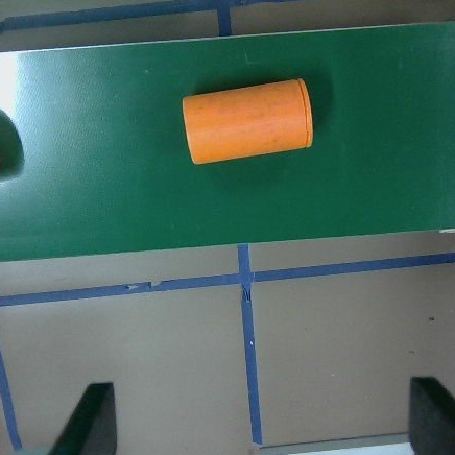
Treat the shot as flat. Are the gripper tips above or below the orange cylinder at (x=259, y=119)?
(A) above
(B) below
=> B
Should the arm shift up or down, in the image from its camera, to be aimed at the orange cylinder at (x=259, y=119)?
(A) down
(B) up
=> B
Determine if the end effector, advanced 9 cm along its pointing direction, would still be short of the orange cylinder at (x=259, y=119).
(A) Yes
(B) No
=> A
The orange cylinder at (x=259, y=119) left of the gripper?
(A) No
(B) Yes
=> A
